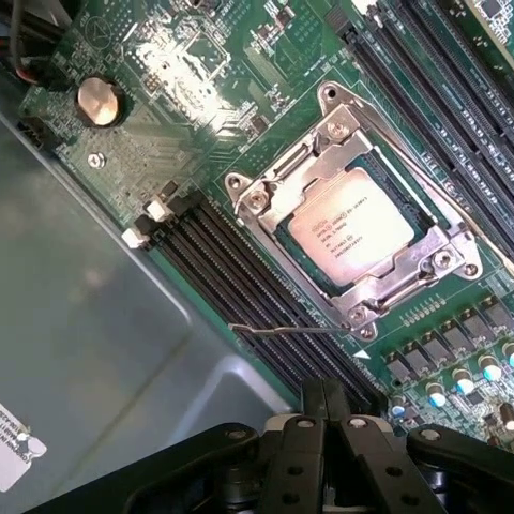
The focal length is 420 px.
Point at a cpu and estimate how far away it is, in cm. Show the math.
Pixel: (351, 227)
Opposite edges: (313, 185), (380, 264)
Apparent size = sqrt((380 - 313)^2 + (264 - 185)^2) = 104 px
Physical size ≈ 4.5 cm
Distance from the camera = focal length * physical size / apparent size = 420 * 4.5 / 104 = 18.2 cm
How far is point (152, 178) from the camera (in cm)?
19.9
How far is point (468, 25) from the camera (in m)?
0.13
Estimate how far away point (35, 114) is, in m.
0.20
